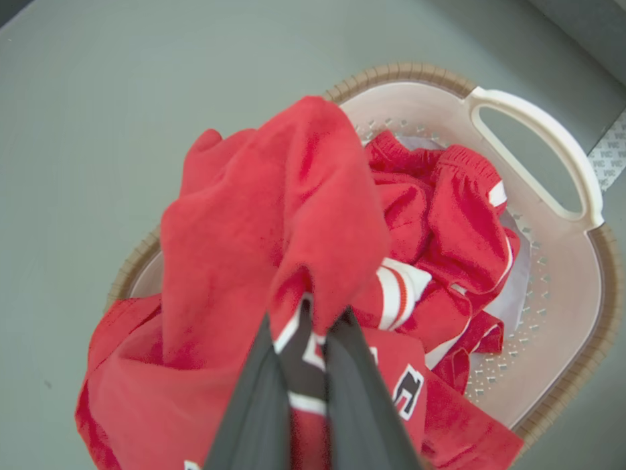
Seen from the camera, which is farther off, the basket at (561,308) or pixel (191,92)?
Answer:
Pixel (191,92).
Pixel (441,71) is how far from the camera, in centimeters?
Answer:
21.6cm.
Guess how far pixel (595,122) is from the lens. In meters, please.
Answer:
0.376m.
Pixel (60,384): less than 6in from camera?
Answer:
Nope.
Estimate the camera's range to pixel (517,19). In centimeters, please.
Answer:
39.7cm.
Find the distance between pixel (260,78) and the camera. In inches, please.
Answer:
15.1in.
